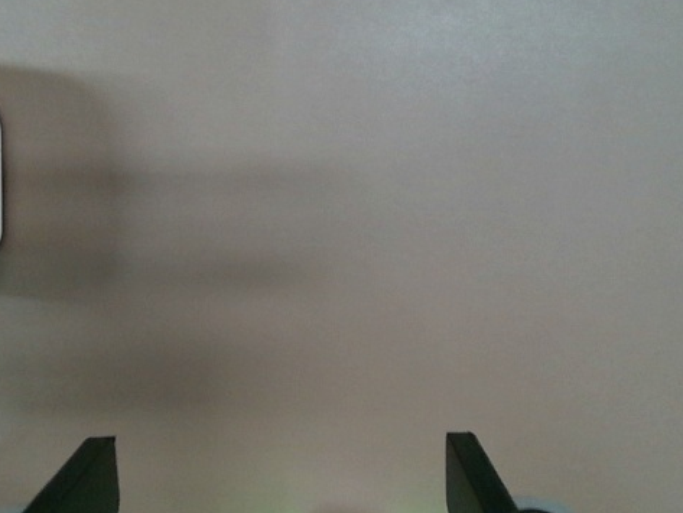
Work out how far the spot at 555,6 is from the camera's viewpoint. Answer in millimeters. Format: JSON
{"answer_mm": 531}
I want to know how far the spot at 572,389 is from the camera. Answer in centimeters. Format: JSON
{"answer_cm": 64.8}
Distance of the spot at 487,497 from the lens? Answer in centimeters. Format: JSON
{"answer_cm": 11.8}
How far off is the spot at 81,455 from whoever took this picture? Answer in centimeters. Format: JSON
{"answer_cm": 13.8}
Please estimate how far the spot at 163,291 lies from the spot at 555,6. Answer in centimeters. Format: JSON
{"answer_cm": 50.1}
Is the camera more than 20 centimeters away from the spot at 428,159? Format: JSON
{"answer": true}
